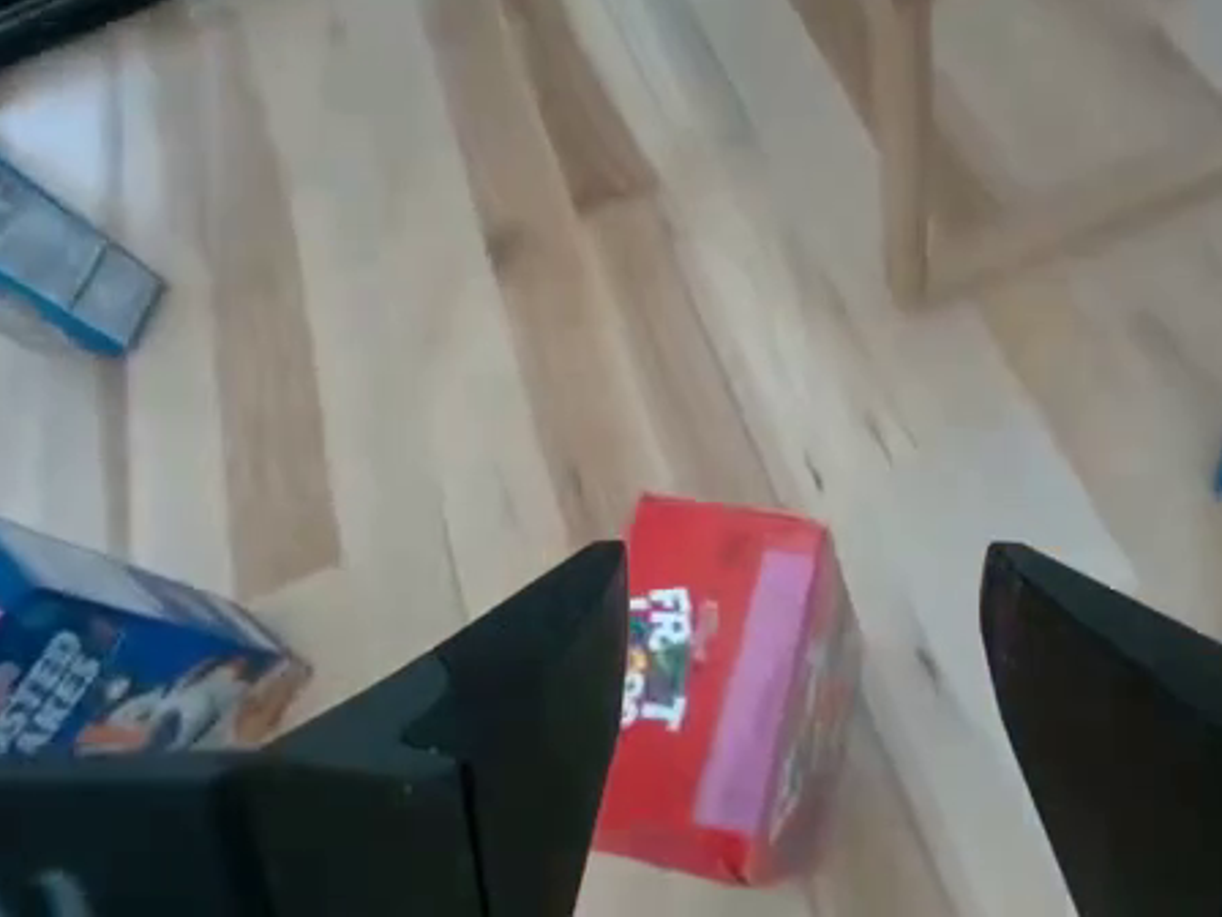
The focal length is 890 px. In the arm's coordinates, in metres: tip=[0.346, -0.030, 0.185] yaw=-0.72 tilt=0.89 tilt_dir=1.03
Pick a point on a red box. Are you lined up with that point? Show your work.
Red box: at (746, 653)
Where the gripper would land if it went straight down: (893, 795)
Gap right in the image ≈ -0.023 m
Gap up in the image ≈ 0.013 m
Image right, in the arm's axes = (cos(yaw), sin(yaw)) = (cos(-0.72), sin(-0.72)) = (0.752, -0.659)
Image up, in the arm's axes = (-sin(yaw), cos(yaw)) = (0.659, 0.752)
Move = gap right × image right + gap up × image up = -0.023 × (0.752, -0.659) + 0.013 × (0.659, 0.752) = (-0.009, 0.025) m
New position = tip + move = (0.346, -0.030) + (-0.009, 0.025) = (0.337, -0.005) m
Length of the move = √((-0.009)² + 0.025²) = 0.027 m
Lined up (within 0.02 m)? 0.027 ≥ 0.02, so no
